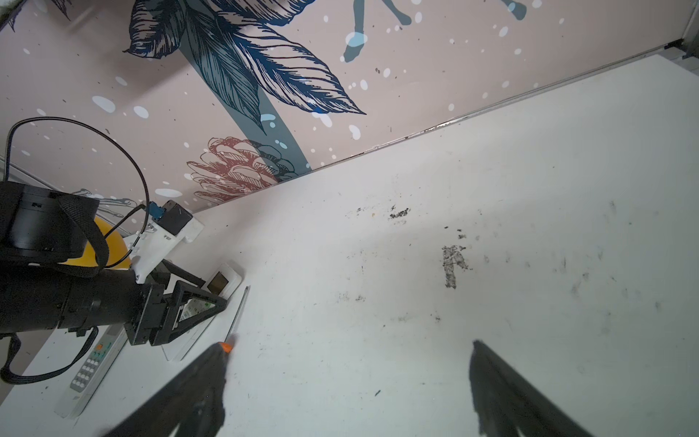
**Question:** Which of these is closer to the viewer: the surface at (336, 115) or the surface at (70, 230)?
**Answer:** surface at (70, 230)

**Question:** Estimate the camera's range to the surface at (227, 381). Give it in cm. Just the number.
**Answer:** 28.5

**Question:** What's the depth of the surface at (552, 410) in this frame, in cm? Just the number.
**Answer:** 6.3

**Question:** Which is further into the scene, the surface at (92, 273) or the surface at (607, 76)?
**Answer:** surface at (607, 76)

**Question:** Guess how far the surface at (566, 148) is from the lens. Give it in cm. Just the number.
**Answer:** 27.8

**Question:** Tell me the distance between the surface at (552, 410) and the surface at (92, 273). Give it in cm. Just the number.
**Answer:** 36.8

